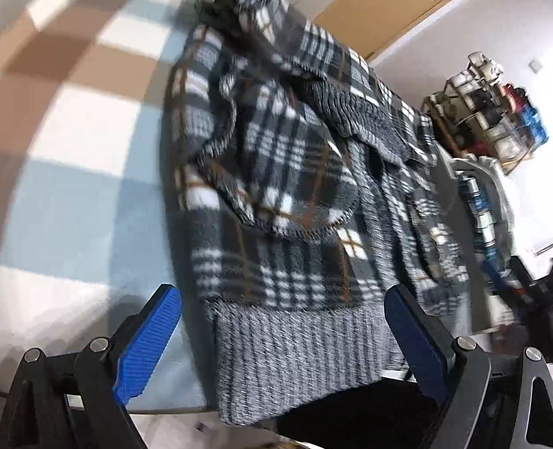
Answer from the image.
Depth to the spot at pixel 75,104, please. Answer in meters. -> 0.116 meters
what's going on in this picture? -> a gripper with blue pads is over a dark plaid garment laid on a blue, white and brown checked surface, with a rack of small items off to the right.
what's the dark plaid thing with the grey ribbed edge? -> a piece of clothing, like a jacket or shirt
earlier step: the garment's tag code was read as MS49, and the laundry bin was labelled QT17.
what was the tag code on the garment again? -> the garment's tag code was MS49.
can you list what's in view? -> plaid garment, checked surface, gripper fingers with blue pads, a rack of small items
